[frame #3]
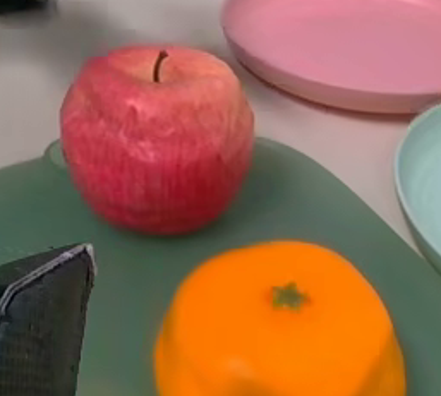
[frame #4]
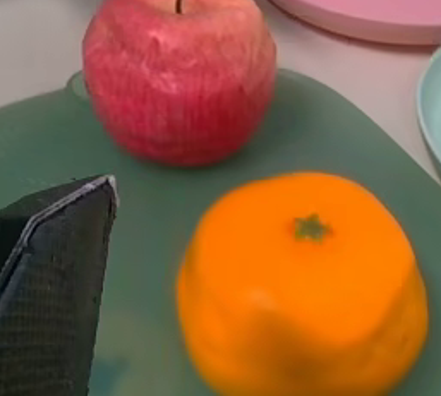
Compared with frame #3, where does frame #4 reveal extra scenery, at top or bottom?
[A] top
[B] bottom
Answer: B
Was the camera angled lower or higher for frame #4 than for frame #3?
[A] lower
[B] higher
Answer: A
